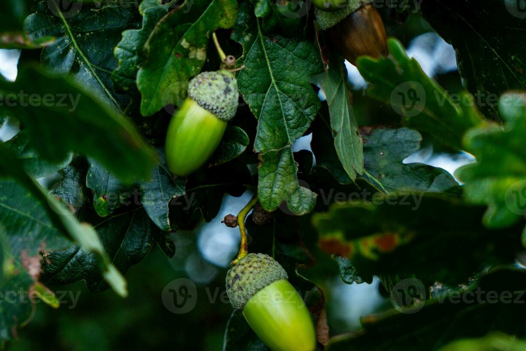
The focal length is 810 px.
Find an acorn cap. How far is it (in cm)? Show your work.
Location: (251, 277)
Edge pixels: (228, 294), (276, 261)
Size in pixels = √((276 − 228)² + (294 − 261)²) = 58 px
Physical size ≈ 1.5 cm
Depth = focal length × physical size ÷ size in pixels = 810 × 1.5 ÷ 58 = 20.9 cm
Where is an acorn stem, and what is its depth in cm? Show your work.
Location: (244, 227)
Edge pixels: (238, 260), (255, 193)
Size in pixels = √((255 − 238)² + (260 − 193)²) = 69 px
Physical size ≈ 1.9 cm
Depth = focal length × physical size ÷ size in pixels = 810 × 1.9 ÷ 69 = 22.3 cm
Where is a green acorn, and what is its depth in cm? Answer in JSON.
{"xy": [271, 306], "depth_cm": 20.3}
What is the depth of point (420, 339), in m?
0.17
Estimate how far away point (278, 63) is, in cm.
21.0
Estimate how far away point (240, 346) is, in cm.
23.2
